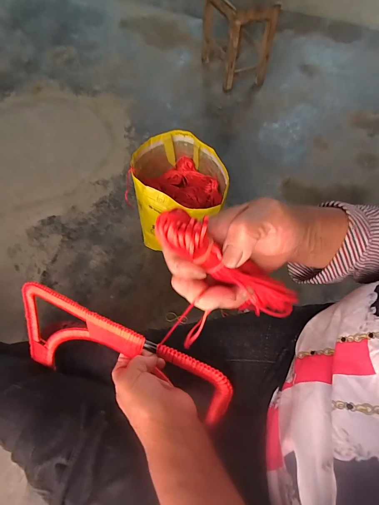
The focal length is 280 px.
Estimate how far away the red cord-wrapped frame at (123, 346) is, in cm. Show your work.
Endpoints: (24, 310), (227, 410)
Physical span ≈ 32.6 cm
Apparent span = √((227 − 24)² + (410 − 310)²) = 226 px
Depth = focal length × physical span / apparent span = 280 × 32.6 / 226 = 40.4 cm
